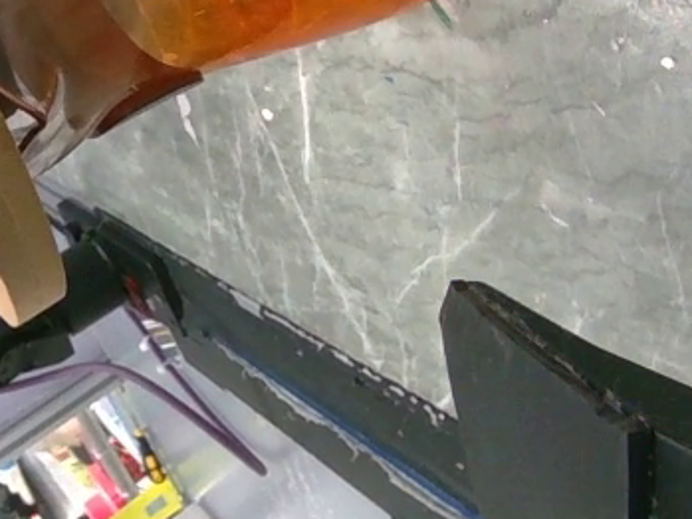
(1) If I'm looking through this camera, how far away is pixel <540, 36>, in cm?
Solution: That's 21.8 cm.
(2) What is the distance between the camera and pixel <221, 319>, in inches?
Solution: Maybe 22.0 in.
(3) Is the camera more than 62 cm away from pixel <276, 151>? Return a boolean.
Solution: False
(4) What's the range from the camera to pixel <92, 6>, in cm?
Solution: 15.8 cm.
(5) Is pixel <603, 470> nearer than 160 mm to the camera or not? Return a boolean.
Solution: True
